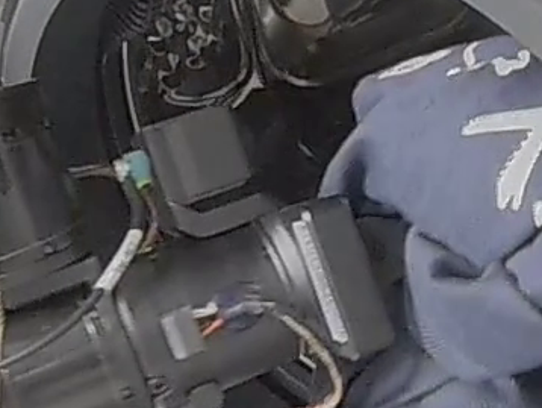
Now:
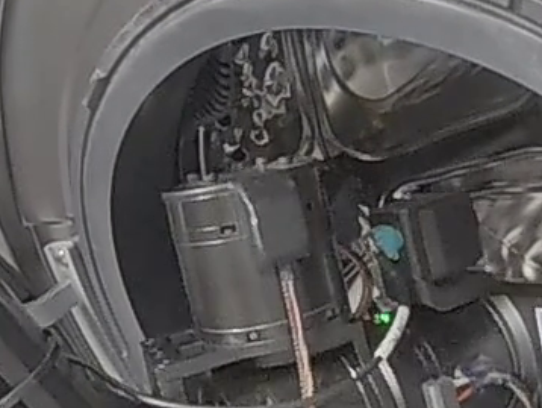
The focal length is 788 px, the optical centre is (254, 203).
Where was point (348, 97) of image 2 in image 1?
[284, 23]
